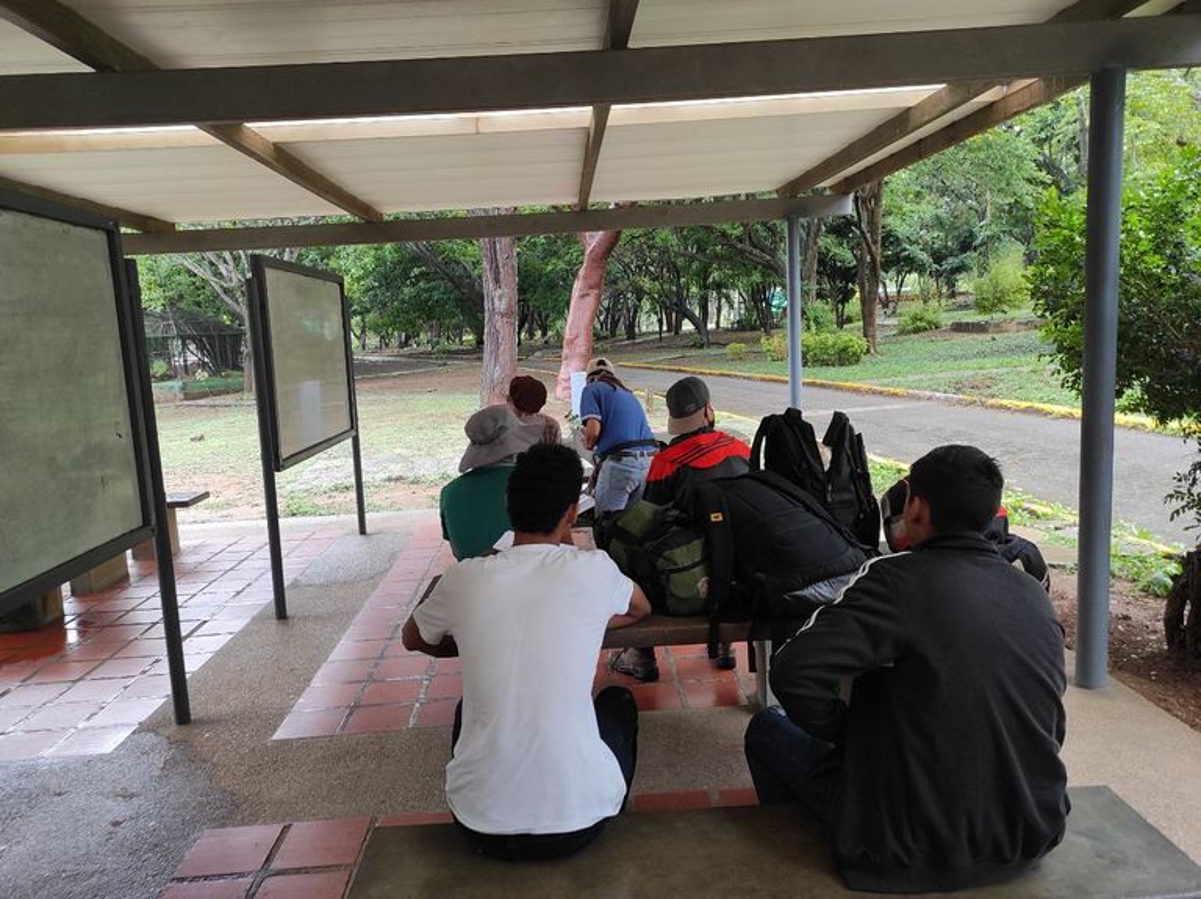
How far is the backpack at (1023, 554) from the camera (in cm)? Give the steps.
Endpoints: (993, 520), (1050, 588)
Actual size: about 35.6 cm
Size in the image = sqrt((1050 - 993)^2 + (588 - 520)^2) = 89 px
Focal length: about 870 px
Distance = focal length * actual size / size in the image = 870 * 35.6 / 89 = 348.0 cm
